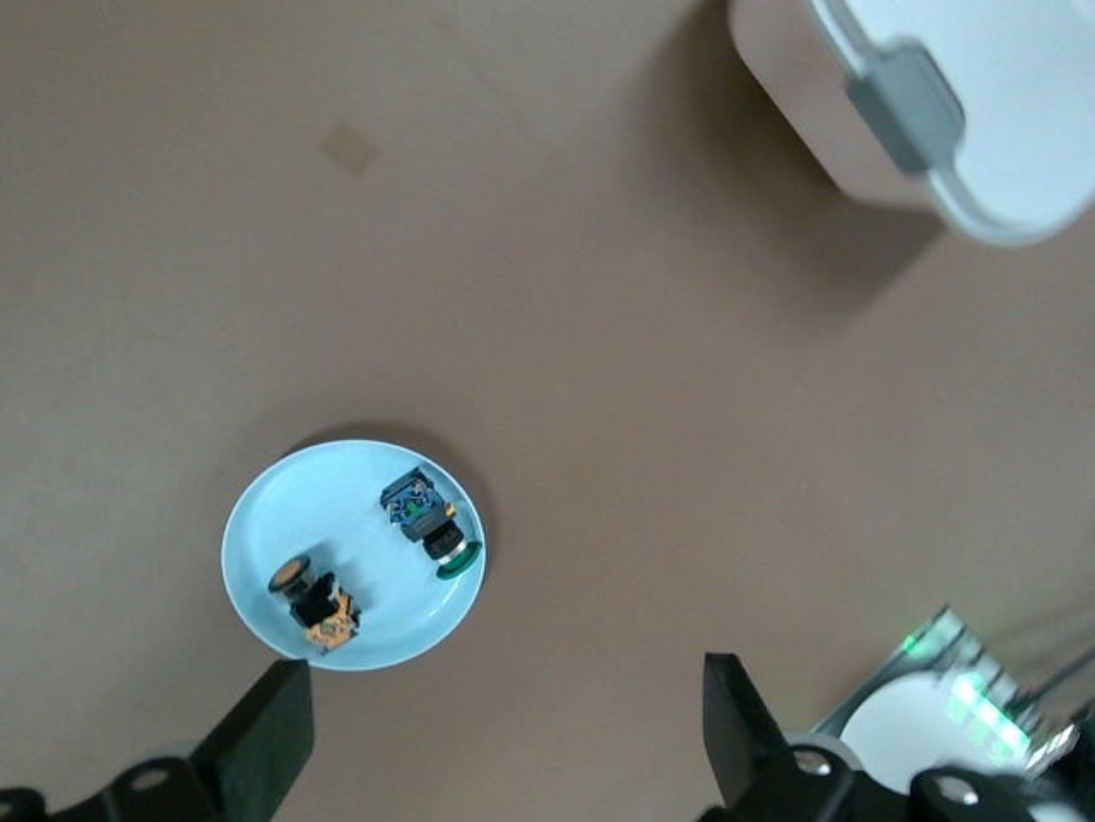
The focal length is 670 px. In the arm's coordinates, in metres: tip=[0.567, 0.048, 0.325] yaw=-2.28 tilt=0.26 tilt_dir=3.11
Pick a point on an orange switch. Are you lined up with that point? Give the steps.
Orange switch: pixel (317, 605)
Spot straight below the gripper: (460, 376)
Error right in the picture ≈ -0.112 m
Error up in the picture ≈ -0.152 m
Picture right, in the arm's axes = (cos(yaw), sin(yaw)) = (cos(-2.28), sin(-2.28)) = (-0.651, -0.759)
Picture up, in the arm's axes = (-sin(yaw), cos(yaw)) = (0.759, -0.651)
Move = error right × picture right + error up × picture up = -0.112 × (-0.651, -0.759) + (-0.152) × (0.759, -0.651) = (-0.042, 0.184) m
Target = tip + move = (0.567, 0.048) + (-0.042, 0.184) = (0.525, 0.232) m
Distance to move = √((-0.042)² + 0.184²) = 0.189 m
Lined up (within 0.02 m)? 0.189 ≥ 0.02, so no
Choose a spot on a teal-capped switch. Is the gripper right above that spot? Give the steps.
Teal-capped switch: pixel (430, 523)
Spot straight below the gripper: (460, 376)
Error right in the picture ≈ -0.029 m
Error up in the picture ≈ -0.097 m
Picture right, in the arm's axes = (cos(yaw), sin(yaw)) = (cos(-2.28), sin(-2.28)) = (-0.651, -0.759)
Picture up, in the arm's axes = (-sin(yaw), cos(yaw)) = (0.759, -0.651)
Move = error right × picture right + error up × picture up = -0.029 × (-0.651, -0.759) + (-0.097) × (0.759, -0.651) = (-0.055, 0.085) m
Target = tip + move = (0.567, 0.048) + (-0.055, 0.085) = (0.512, 0.133) m
Distance to move = √((-0.055)² + 0.085²) = 0.101 m
Lined up (within 0.02 m)? 0.101 ≥ 0.02, so no
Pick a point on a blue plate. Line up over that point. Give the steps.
Blue plate: pixel (276, 514)
Spot straight below the gripper: (460, 376)
Error right in the picture ≈ -0.138 m
Error up in the picture ≈ -0.091 m
Picture right, in the arm's axes = (cos(yaw), sin(yaw)) = (cos(-2.28), sin(-2.28)) = (-0.651, -0.759)
Picture up, in the arm's axes = (-sin(yaw), cos(yaw)) = (0.759, -0.651)
Move = error right × picture right + error up × picture up = -0.138 × (-0.651, -0.759) + (-0.091) × (0.759, -0.651) = (0.021, 0.164) m
Target = tip + move = (0.567, 0.048) + (0.021, 0.164) = (0.588, 0.212) m
Distance to move = √(0.021² + 0.164²) = 0.165 m
Lined up before moving (within 0.02 m)? 0.165 ≥ 0.02, so no
